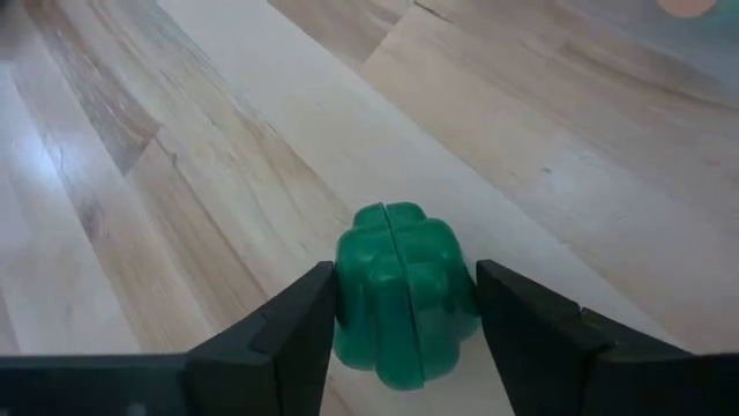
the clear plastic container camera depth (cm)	11.4
